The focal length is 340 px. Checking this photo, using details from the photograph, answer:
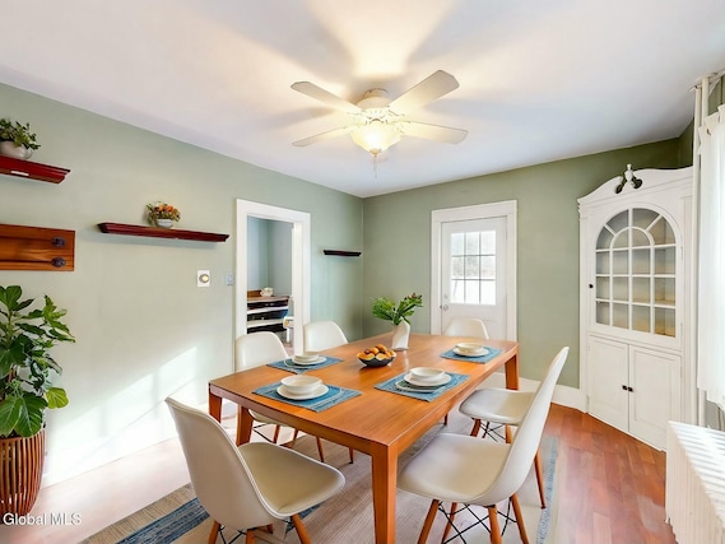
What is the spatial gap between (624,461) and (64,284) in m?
4.01

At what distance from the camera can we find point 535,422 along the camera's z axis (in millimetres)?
1336

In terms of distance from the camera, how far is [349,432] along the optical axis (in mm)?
1194

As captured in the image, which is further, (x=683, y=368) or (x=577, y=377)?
(x=577, y=377)

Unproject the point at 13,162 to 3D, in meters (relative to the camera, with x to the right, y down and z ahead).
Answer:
(-1.99, -0.62, 1.92)

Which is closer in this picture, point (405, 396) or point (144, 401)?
point (405, 396)

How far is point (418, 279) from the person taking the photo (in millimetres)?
4437

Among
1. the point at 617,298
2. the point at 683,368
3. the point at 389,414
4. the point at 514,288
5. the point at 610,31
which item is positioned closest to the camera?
the point at 389,414

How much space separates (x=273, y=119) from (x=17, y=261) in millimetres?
1826

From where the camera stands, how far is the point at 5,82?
2.00m

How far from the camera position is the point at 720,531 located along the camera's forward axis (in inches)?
44.5

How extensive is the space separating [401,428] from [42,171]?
8.22ft

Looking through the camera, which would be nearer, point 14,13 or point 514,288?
point 14,13

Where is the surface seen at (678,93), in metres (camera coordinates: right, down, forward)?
(1.99, -1.12, 2.17)

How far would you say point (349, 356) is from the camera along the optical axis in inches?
90.2

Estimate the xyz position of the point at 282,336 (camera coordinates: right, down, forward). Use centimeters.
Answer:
(-149, 120, 631)

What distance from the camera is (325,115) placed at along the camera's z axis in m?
2.41

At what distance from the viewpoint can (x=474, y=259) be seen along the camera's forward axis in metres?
4.05

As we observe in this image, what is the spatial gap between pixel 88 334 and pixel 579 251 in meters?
4.16

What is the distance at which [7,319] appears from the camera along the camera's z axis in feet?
6.67

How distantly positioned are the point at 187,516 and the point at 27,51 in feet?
8.46

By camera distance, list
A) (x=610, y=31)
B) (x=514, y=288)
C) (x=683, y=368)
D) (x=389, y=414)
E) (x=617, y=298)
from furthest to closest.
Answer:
(x=514, y=288) > (x=617, y=298) > (x=683, y=368) > (x=610, y=31) > (x=389, y=414)

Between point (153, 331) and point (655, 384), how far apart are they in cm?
393
